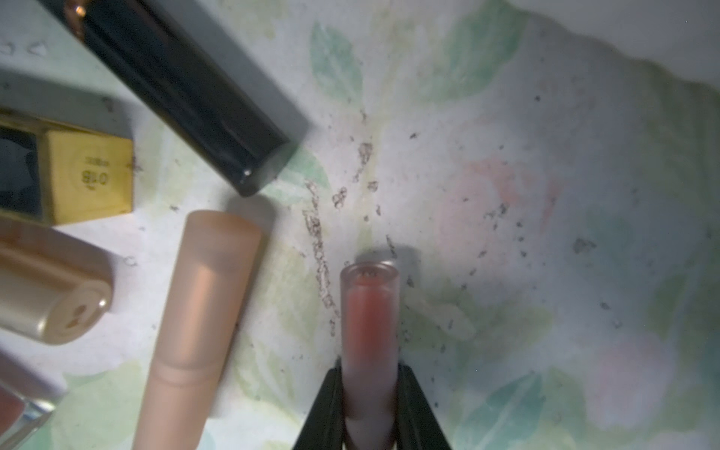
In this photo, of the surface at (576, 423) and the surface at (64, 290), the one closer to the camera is the surface at (64, 290).
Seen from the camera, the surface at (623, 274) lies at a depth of 8.6cm.
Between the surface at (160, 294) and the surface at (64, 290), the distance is 2.3cm.
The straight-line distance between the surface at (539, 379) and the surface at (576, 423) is 2.6cm.
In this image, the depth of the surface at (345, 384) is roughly 7.9cm.
